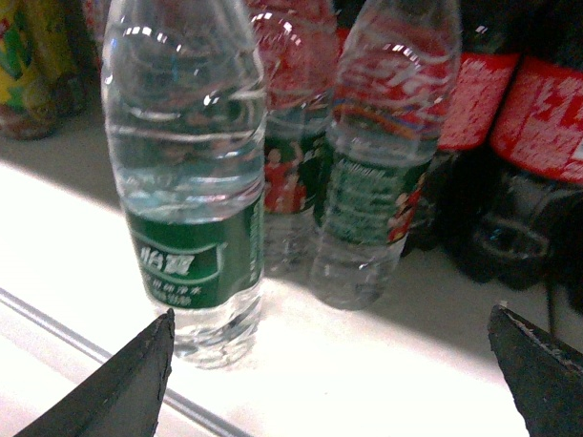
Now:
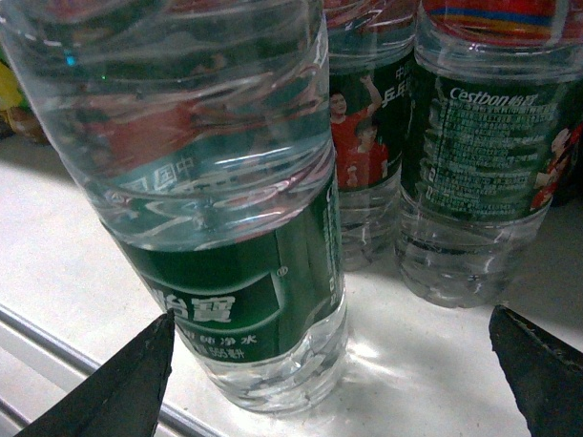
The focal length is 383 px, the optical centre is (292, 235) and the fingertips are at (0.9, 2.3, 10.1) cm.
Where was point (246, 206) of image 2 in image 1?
[207, 204]
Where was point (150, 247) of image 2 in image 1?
[146, 217]
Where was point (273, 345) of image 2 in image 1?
[210, 297]
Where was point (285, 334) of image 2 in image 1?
[219, 290]
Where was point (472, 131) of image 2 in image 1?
[351, 186]
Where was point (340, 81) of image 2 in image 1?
[277, 141]
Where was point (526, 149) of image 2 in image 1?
[381, 201]
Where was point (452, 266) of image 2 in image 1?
[342, 276]
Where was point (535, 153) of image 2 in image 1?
[387, 205]
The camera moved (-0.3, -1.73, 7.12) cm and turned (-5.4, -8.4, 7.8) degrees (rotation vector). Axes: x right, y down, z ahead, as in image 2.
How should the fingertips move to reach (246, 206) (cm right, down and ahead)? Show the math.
Match in image 1: (207, 204)
Lens distortion: small
Corrected for the turn = (207, 204) rotated by (5.4, 8.4, -7.8) degrees = (258, 176)
Parallax in y = 176 − 206 = -30 px
Pixels from centre = 176 − 235 = -59 px
Depth = (focal length × move down − pixels from centre × move ahead) ÷ parallax = (383 × (-1.73) − (-59) × 7.12) ÷ (-30) = (-662.59 − (-420.08)) ÷ (-30) = -242.51 ÷ (-30) = 8.1 cm
Right of the camera = (x − centre x) × depth ÷ focal length = (246 − 292) × 8.1 ÷ 383 = -1.0 cm
Down from the camera = (y − centre y) × depth ÷ focal length = (206 − 235) × 8.1 ÷ 383 = -0.6 cm
Offset = (right, down, depth) − fingertips = (-1.0, -0.6, 8.1) − (0.9, 2.3, 10.1) = (-1.9, -2.9, -2.0) cm
Would the fingertips close on that exact spot? no
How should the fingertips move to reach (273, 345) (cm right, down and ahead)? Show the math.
Match in image 1: (210, 297)
Lens distortion: small
Corrected for the turn = (210, 297) rotated by (5.4, 8.4, -7.8) degrees = (274, 266)
Parallax in y = 266 − 345 = -79 px
Pixels from centre = 266 − 235 = 31 px
Depth = (focal length × move down − pixels from centre × move ahead) ÷ parallax = (383 × (-1.73) − 31 × 7.12) ÷ (-79) = (-662.59 − 220.72) ÷ (-79) = -883.31 ÷ (-79) = 11.2 cm
Right of the camera = (x − centre x) × depth ÷ focal length = (273 − 292) × 11.2 ÷ 383 = -0.6 cm
Down from the camera = (y − centre y) × depth ÷ focal length = (345 − 235) × 11.2 ÷ 383 = 3.2 cm
Offset = (right, down, depth) − fingertips = (-0.6, 3.2, 11.2) − (0.9, 2.3, 10.1) = (-1.5, 0.9, 1.1) cm
Would the fingertips close on that exact spot? maybe
